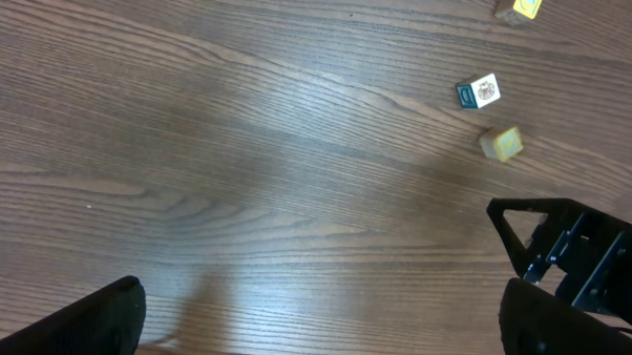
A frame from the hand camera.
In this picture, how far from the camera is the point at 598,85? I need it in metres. approx. 0.436 metres
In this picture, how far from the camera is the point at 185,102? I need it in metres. approx. 0.349 metres
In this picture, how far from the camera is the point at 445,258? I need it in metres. approx. 0.444 metres
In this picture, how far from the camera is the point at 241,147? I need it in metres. approx. 0.369 metres
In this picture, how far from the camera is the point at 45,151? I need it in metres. approx. 0.334 metres
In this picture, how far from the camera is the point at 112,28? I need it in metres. approx. 0.325 metres
